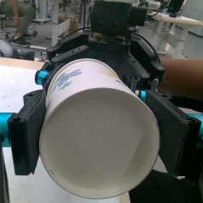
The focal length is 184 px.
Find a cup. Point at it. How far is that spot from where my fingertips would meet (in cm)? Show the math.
Where the fingertips would meet: at (94, 113), depth ~ 11.4 cm
Cup: at (98, 143), depth ~ 8.3 cm
Ahead = object depth - fingertip depth = 8.3 - 11.4 = -3.1 cm
Right of the fingertips ~ -0.1 cm
Down from the fingertips ~ 1.2 cm
Straight-line distance = sqrt(ahead**2 + right**2 + down**2) = sqrt((-3.1)**2 + (-0.1)**2 + 1.2**2) = 3.3 cm
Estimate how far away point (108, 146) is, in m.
0.083
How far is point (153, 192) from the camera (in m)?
0.342
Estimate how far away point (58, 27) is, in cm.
254.2
